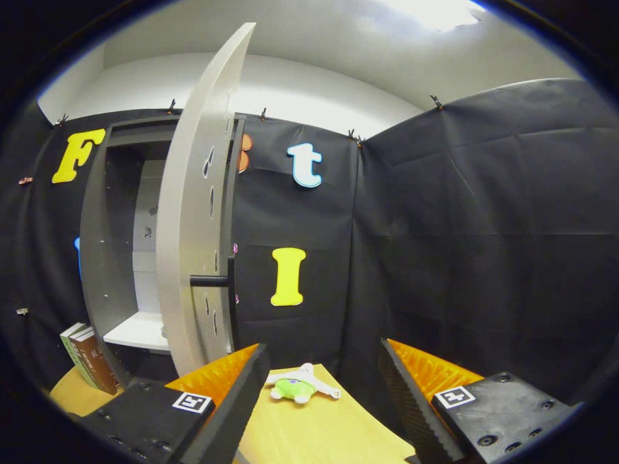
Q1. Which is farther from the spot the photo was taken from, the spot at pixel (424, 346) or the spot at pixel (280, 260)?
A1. That would be the spot at pixel (280, 260).

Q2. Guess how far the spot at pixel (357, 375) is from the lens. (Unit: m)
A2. Close to 0.928 m.

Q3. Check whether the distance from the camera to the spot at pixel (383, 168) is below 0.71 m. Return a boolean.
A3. False

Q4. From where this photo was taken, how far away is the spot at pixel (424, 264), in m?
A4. I'd say 0.734 m.

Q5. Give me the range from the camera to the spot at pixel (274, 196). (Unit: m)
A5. Roughly 0.987 m from the viewpoint.

